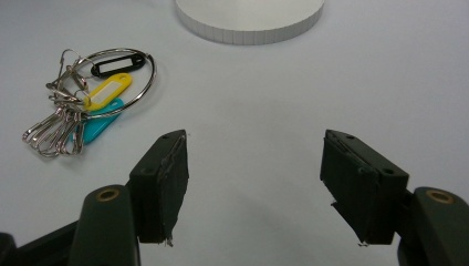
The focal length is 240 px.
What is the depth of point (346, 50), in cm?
23.0
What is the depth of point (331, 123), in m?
0.183
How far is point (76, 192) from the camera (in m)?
0.157
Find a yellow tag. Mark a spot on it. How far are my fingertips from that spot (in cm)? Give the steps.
Where the fingertips would meet: pixel (253, 146), depth ~ 11.2 cm
Yellow tag: pixel (114, 85), depth ~ 20.4 cm
Forward = object depth - fingertip depth = 20.4 - 11.2 = 9.2 cm
Right of the fingertips ~ -11.1 cm
Down from the fingertips ~ -4.6 cm
Straight-line distance = sqrt(forward**2 + right**2 + down**2) = sqrt(9.2**2 + (-11.1)**2 + (-4.6)**2) = 15.1 cm
